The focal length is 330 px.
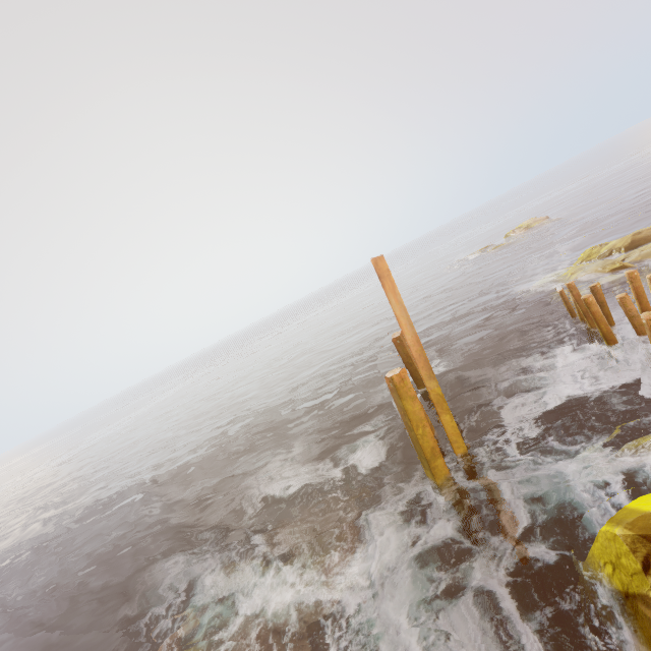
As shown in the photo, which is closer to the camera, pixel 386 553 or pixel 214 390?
pixel 386 553

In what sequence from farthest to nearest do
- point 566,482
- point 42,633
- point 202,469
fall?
1. point 202,469
2. point 42,633
3. point 566,482

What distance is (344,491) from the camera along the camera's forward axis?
998 centimetres

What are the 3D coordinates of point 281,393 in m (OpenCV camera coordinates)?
(-3.51, 5.36, 25.80)

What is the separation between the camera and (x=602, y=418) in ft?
26.2

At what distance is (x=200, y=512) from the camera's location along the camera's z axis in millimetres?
13617

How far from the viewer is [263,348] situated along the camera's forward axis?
224ft

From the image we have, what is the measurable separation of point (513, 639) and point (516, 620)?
266 mm

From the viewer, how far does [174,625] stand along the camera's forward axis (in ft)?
27.8

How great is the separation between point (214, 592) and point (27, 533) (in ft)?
82.4

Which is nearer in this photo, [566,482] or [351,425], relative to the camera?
[566,482]

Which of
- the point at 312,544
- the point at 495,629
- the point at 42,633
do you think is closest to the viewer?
the point at 495,629

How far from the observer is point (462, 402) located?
1176 cm

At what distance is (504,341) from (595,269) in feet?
16.1

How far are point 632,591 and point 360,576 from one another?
14.1 ft

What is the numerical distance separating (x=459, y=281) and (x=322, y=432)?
24.8 meters

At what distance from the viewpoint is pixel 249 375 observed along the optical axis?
42281mm

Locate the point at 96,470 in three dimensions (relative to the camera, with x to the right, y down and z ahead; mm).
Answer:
(-23255, 14695, 33000)

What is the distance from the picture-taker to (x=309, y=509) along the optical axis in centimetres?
1023

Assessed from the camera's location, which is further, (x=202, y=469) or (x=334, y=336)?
(x=334, y=336)

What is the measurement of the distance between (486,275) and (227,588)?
2975 centimetres

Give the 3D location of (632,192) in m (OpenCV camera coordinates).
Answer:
(30.80, -13.33, 32.69)

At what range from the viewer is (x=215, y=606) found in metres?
7.85
